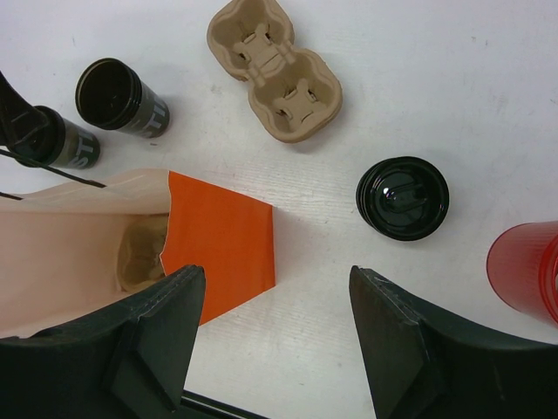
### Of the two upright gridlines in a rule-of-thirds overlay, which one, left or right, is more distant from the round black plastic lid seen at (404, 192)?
left

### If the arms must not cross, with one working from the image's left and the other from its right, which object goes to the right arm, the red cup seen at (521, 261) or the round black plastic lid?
the red cup

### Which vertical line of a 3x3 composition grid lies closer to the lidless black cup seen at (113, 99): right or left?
left

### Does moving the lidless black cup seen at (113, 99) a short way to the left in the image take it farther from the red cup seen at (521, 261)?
yes

